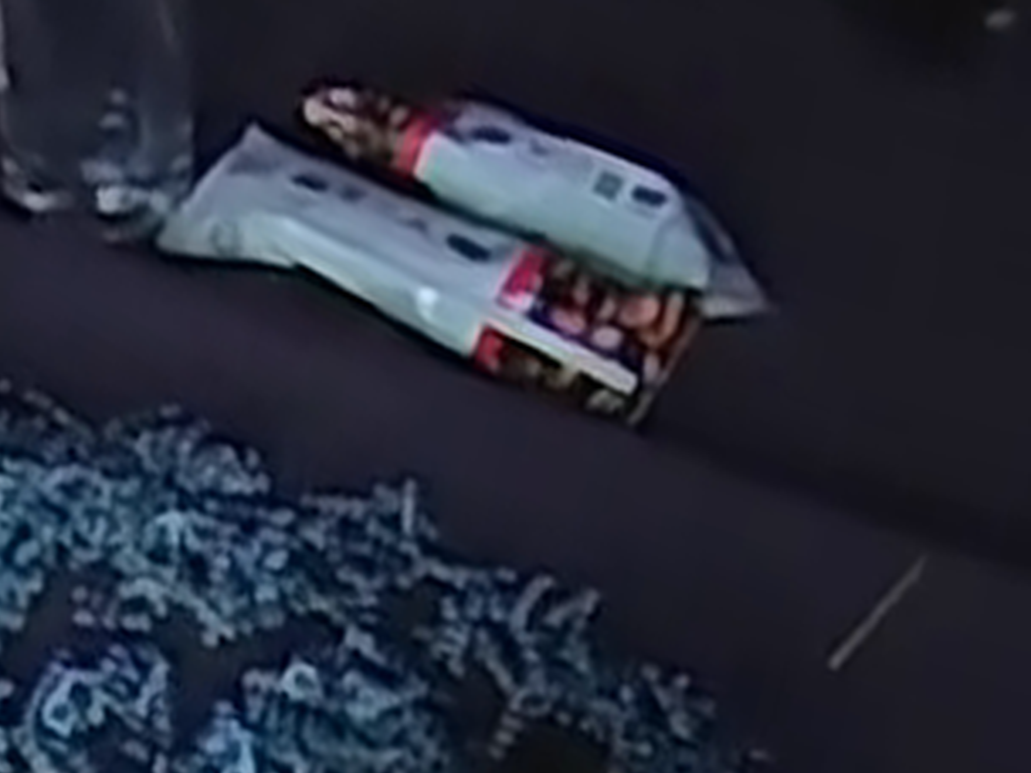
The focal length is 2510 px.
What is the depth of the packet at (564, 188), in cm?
72.0
